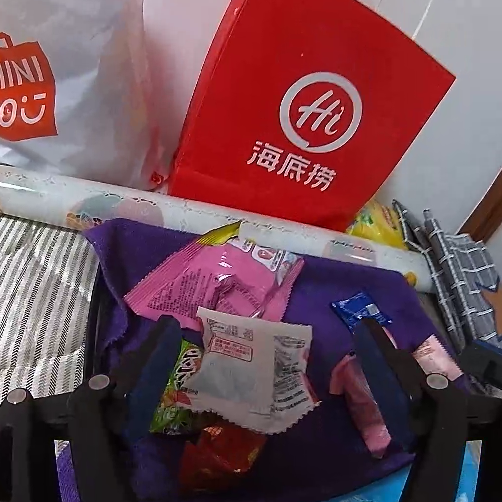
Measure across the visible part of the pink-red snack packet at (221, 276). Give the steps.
True span ~ 12.9 cm
Edges: (132, 288), (302, 267)
Apparent span = sqrt((302 - 132)**2 + (288 - 267)**2) = 171 px
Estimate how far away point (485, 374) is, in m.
0.132
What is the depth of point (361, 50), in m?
0.233
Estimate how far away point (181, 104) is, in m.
0.342
